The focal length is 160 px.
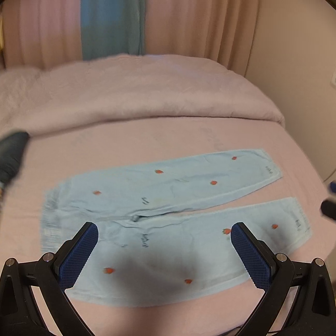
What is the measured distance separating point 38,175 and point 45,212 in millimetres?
143

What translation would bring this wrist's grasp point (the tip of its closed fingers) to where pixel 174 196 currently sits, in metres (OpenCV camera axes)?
(0.018, 0.026, 0.249)

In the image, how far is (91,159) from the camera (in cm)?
42.9

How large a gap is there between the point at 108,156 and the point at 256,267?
44.3 cm

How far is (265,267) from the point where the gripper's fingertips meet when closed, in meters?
0.09

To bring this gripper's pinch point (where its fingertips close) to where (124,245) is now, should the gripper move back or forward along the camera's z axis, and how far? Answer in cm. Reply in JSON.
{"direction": "forward", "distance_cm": 15.9}

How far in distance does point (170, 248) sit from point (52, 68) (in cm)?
134.7

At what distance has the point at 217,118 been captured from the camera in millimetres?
618

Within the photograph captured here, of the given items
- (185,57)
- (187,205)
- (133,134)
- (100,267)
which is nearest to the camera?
(100,267)

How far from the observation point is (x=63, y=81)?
0.68m

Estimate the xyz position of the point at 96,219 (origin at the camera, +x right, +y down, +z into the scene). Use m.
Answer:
(-0.158, 0.112, 0.313)

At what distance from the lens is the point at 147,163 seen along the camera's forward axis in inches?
17.24

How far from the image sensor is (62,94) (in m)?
0.57

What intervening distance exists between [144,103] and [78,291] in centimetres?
58.3

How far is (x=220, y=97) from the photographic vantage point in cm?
58.9

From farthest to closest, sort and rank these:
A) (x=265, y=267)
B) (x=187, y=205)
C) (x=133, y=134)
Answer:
(x=133, y=134) > (x=187, y=205) > (x=265, y=267)

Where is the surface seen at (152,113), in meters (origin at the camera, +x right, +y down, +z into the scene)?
(-0.055, -0.201, 0.558)

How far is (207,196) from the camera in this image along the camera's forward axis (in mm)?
387

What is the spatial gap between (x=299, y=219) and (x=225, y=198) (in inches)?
10.78

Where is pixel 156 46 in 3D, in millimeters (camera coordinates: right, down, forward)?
(-84, -954, 982)

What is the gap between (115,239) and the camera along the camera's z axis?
29.3 centimetres

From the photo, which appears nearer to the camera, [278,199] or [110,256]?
[110,256]

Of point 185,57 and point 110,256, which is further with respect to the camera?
point 185,57

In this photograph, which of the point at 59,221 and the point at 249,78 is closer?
the point at 59,221

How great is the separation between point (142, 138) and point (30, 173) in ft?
1.29

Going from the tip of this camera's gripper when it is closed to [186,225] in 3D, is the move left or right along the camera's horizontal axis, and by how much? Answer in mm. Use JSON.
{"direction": "right", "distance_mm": 43}

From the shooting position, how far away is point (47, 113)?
46.4 centimetres
